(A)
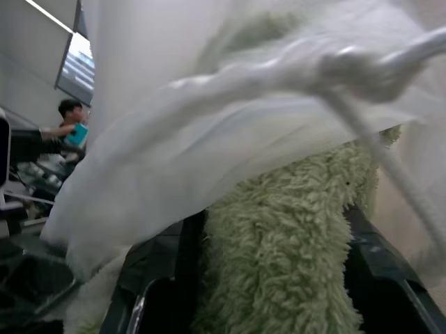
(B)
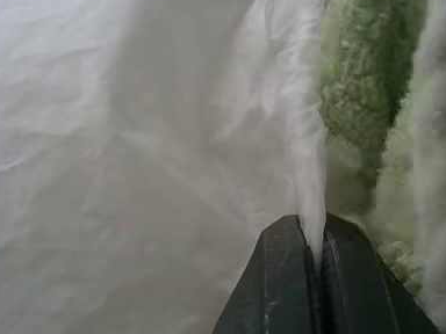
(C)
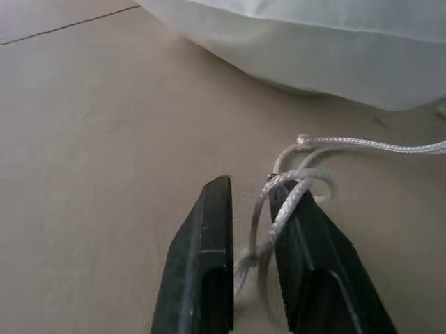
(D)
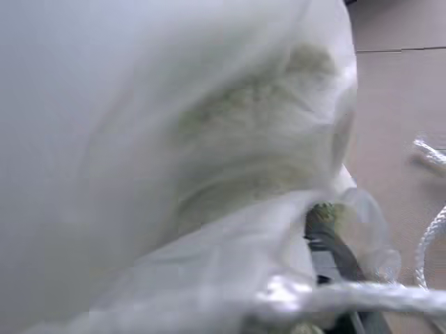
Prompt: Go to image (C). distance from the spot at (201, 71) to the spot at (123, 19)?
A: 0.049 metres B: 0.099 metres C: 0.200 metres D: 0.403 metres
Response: B

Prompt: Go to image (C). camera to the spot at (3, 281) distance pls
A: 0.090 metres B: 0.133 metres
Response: A

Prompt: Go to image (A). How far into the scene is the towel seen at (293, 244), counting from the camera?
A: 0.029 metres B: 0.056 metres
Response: B

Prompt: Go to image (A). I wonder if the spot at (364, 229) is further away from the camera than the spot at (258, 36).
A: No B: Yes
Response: A

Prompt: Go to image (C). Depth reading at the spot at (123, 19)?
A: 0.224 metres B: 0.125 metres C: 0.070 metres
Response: A

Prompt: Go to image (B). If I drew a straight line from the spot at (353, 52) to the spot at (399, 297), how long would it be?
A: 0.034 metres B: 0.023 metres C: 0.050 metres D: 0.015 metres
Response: C

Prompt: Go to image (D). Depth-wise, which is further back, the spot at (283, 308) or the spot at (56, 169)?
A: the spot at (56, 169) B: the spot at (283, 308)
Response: A

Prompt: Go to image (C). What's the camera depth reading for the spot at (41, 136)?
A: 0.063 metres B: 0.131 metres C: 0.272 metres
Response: B

